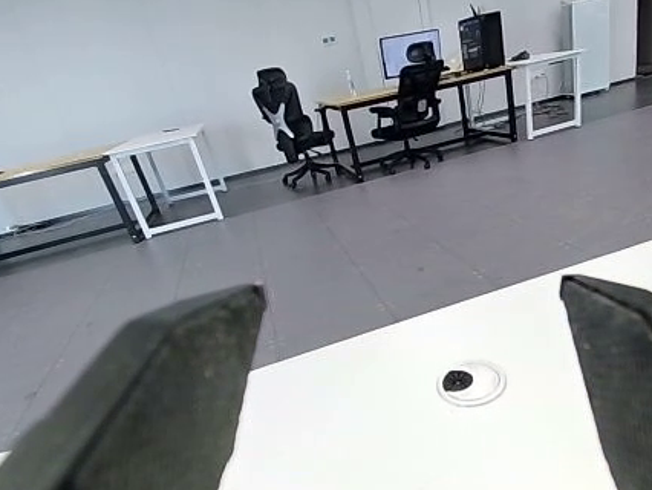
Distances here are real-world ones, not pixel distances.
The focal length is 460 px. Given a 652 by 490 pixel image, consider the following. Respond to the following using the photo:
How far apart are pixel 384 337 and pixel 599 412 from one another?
0.43 meters

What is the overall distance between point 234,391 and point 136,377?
0.088 ft

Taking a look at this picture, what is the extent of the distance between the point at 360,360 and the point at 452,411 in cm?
12.0

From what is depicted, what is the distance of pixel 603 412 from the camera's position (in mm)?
74

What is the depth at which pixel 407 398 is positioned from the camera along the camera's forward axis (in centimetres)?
40.1

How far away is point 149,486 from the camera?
0.06 metres

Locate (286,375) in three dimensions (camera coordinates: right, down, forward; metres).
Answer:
(-0.039, 0.135, 0.475)

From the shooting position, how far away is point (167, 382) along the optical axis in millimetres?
67

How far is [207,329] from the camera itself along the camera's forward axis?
0.08m

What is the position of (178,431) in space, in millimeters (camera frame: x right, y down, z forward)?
(-21, 27, 69)

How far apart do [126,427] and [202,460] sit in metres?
0.02

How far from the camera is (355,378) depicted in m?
0.44

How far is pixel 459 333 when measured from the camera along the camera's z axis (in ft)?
1.55

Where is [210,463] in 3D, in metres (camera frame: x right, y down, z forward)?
(-0.019, 0.036, 0.077)

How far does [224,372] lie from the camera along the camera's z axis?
0.08m

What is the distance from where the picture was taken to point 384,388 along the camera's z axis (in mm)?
421

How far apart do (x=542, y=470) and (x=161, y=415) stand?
0.32 metres

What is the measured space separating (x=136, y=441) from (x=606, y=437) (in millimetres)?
75
